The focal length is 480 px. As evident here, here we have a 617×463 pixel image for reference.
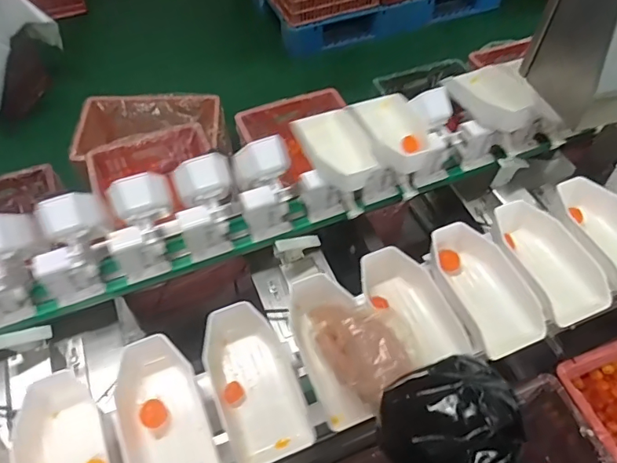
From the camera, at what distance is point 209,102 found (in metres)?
1.64

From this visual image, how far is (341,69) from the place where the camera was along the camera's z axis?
227.8 cm

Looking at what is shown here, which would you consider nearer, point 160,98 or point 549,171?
point 549,171

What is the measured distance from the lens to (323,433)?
20.28 inches

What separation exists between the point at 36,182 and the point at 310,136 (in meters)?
0.82

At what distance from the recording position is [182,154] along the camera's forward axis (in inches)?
52.52

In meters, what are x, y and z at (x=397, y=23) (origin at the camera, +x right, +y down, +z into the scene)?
(0.419, -0.981, 2.261)

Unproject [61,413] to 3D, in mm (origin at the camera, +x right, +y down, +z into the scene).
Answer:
(-279, 207, 544)

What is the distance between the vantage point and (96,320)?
772mm

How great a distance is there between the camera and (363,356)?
1.425 ft

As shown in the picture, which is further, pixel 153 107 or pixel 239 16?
pixel 239 16

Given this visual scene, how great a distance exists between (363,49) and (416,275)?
1898 mm

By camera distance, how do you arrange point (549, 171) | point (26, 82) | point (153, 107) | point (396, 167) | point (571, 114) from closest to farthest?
point (571, 114)
point (396, 167)
point (549, 171)
point (153, 107)
point (26, 82)

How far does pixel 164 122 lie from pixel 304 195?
109.3cm

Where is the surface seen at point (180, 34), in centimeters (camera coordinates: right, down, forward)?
(-61.0, -93.5, 228.3)

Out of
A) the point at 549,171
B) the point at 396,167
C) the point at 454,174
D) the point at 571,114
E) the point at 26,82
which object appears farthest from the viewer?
the point at 26,82

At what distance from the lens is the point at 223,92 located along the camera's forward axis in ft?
7.25

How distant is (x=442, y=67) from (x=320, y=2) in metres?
0.87

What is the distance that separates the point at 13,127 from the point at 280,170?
177.0 centimetres

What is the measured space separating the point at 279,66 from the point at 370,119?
60.46 inches

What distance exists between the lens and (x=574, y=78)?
2.056 ft

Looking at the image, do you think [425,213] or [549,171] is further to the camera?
[425,213]

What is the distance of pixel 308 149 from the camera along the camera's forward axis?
753mm
